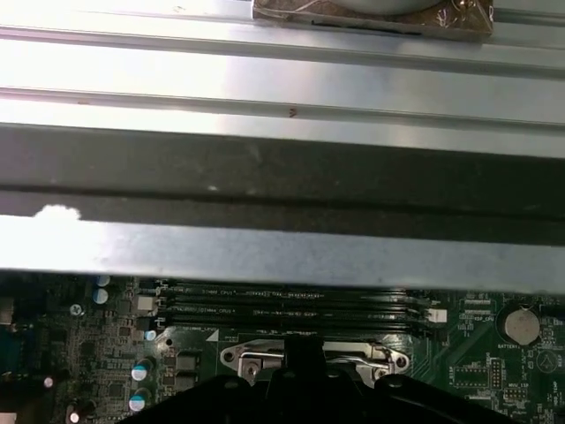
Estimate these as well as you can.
For this image, is the camera closer to pixel (500,380) or not, when compared with pixel (245,48)?
A) Yes
B) No
A
Which is closer: pixel (152,85), pixel (137,403)?
A) pixel (137,403)
B) pixel (152,85)
A
farther from camera: pixel (229,148) or pixel (344,124)?
A) pixel (344,124)
B) pixel (229,148)
A
Report the depth value at pixel (210,94).
A) 6 inches
B) 9 inches
C) 13 inches
D) 4 inches
B
Can you measure pixel (152,85) to pixel (229,148)?
A) 33 inches
B) 16 inches
C) 8 inches
D) 4 inches
C
Could you tell me how far apart pixel (500,380) and pixel (344,124) really are?
A) 7 inches
B) 2 inches
C) 4 inches
D) 12 inches
A
